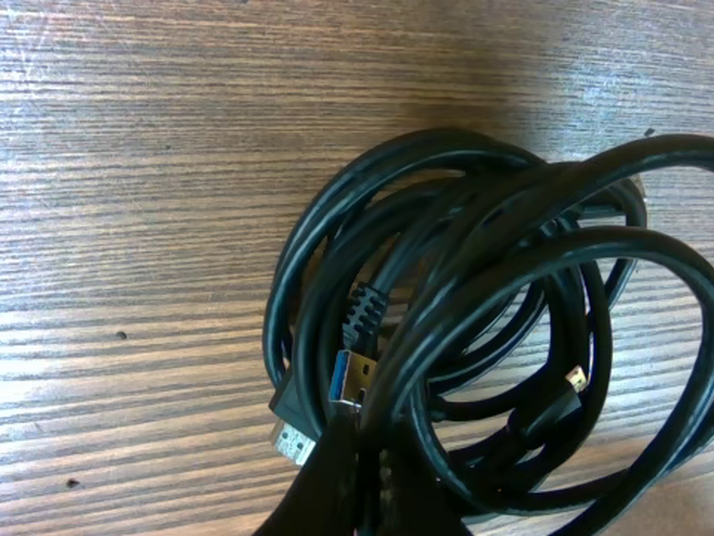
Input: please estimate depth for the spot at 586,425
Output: 13.4cm
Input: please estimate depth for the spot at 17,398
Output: 14.8cm
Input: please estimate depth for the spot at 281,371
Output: 15.0cm
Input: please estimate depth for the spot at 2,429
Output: 15.1cm
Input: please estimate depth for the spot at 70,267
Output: 13.7cm
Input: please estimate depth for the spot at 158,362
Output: 15.6cm
